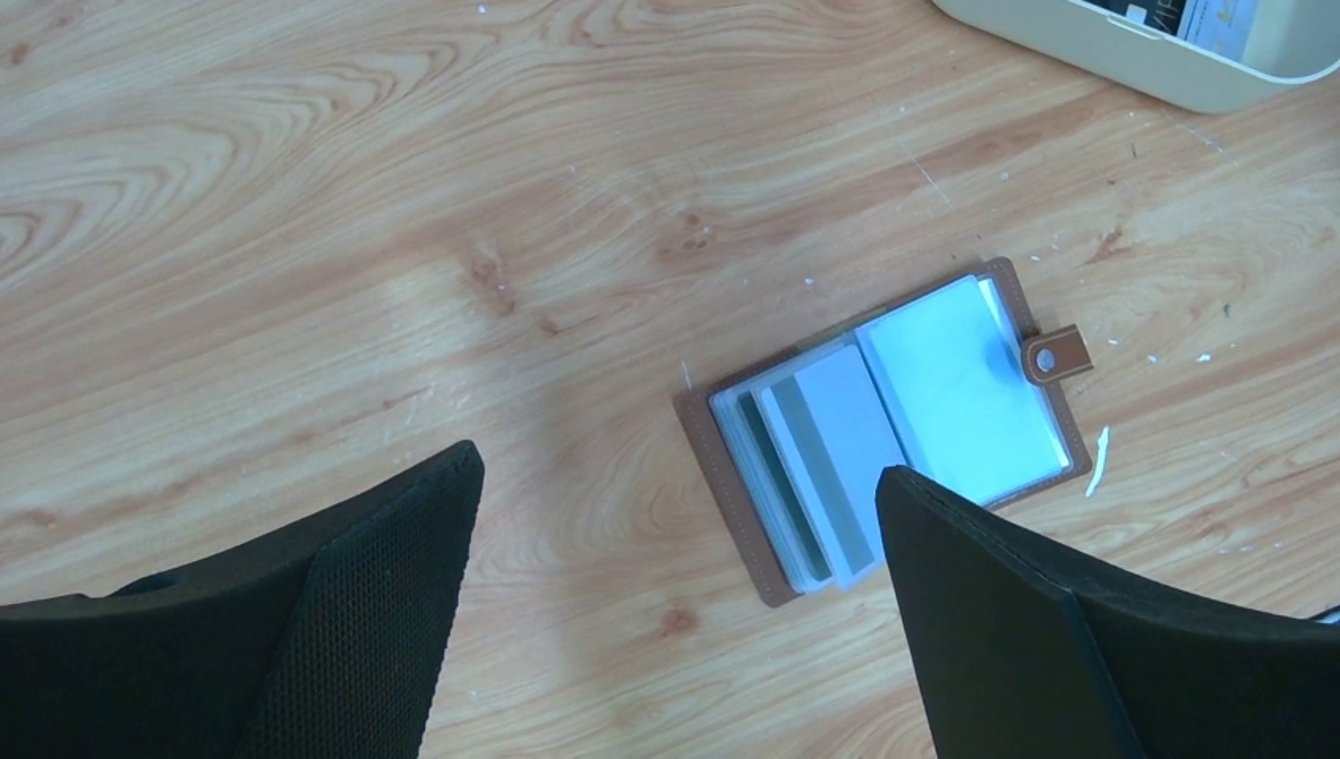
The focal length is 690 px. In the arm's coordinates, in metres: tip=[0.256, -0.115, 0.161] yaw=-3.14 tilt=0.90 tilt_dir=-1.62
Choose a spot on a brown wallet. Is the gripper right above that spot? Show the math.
Brown wallet: at (1053, 351)
Going straight down, the gripper lands at: (658, 437)
Error right in the image ≈ 0.162 m
Error up in the image ≈ 0.040 m
Image right, in the arm's axes = (cos(yaw), sin(yaw)) = (cos(-3.14), sin(-3.14)) = (-1.000, -0.002)
Image up, in the arm's axes = (-sin(yaw), cos(yaw)) = (0.002, -1.000)
Move = error right × image right + error up × image up = 0.162 × (-1.000, -0.002) + 0.040 × (0.002, -1.000) = (-0.162, -0.040) m
New position = tip + move = (0.256, -0.115) + (-0.162, -0.040) = (0.094, -0.155) m
Length of the move = √((-0.162)² + (-0.040)²) = 0.167 m
Lined up (within 0.02 m)? 0.167 ≥ 0.02, so no
